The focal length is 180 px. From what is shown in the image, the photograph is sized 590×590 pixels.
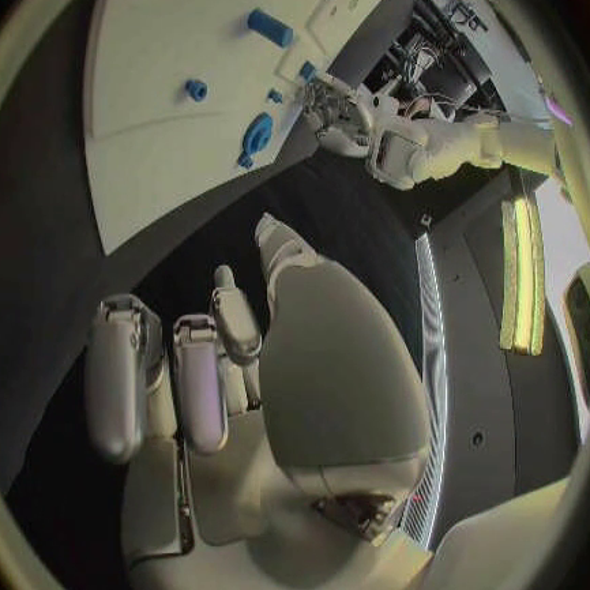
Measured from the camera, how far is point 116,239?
132 mm

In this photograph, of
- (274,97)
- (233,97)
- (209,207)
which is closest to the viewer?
(233,97)

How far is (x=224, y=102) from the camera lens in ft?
0.483

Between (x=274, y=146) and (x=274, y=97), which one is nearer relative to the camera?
(x=274, y=97)

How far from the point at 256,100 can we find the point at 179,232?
20.6 cm

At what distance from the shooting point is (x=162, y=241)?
0.237 metres

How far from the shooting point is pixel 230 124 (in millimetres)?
186

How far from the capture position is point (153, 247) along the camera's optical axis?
0.724 feet

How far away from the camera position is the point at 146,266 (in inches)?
8.98

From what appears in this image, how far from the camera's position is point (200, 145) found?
0.165 m

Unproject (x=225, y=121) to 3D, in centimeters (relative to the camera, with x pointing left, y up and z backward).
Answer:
(7.8, 16.7, -17.3)

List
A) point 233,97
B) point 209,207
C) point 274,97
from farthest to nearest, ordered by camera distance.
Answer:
point 209,207
point 274,97
point 233,97

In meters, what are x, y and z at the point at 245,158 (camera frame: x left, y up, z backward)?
(0.076, 0.179, -0.263)

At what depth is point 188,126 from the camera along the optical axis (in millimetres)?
130

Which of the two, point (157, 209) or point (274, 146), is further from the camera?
point (274, 146)

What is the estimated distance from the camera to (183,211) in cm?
24.2

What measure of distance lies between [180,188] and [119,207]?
3.36 inches

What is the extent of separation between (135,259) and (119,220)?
0.092 m

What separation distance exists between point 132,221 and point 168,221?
3.38 inches

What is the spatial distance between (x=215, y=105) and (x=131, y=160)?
96mm

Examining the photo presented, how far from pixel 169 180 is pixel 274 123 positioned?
0.691 ft

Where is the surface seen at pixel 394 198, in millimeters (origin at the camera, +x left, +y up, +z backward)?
(-1415, 1085, -2277)
